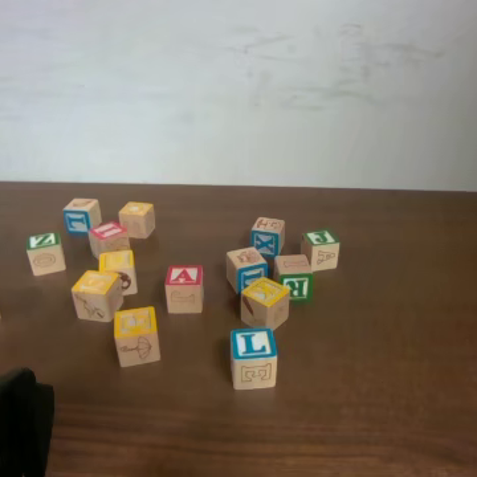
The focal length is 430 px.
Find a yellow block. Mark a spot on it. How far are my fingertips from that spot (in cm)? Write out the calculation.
Where the fingertips would meet: pixel (249, 394), depth ≈ 9.5 cm
Yellow block: pixel (135, 322), depth ≈ 32.2 cm
Forward = object depth − fingertip depth = 32.2 − 9.5 = 22.7 cm
Right of the fingertips ≈ -8.6 cm
Down from the fingertips ≈ 2.9 cm
Straight-line distance = √(forward² + right² + down²) = √(22.7² + (-8.6)² + 2.9²) = 24.4 cm
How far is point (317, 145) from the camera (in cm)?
60.8
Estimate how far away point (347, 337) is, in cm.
35.6
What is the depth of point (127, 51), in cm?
55.3
